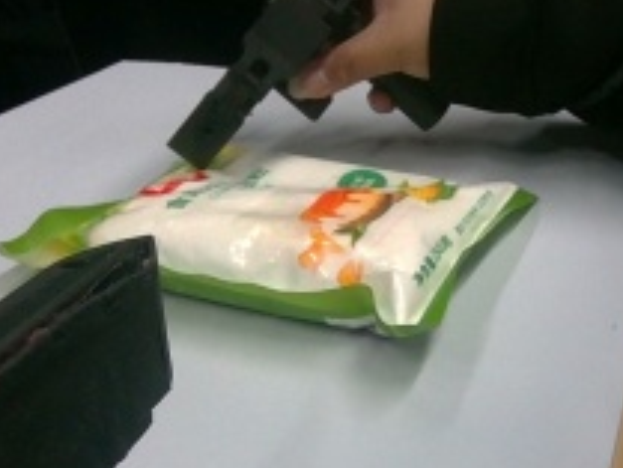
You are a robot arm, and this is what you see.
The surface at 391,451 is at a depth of 21 cm.
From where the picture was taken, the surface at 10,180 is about 45 cm away.
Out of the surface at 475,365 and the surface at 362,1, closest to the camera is the surface at 475,365.
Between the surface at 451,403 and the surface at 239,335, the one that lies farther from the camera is the surface at 239,335.
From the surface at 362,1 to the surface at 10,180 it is 26 cm.
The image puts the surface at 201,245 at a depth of 28 cm.
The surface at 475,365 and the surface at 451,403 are 2 cm apart.
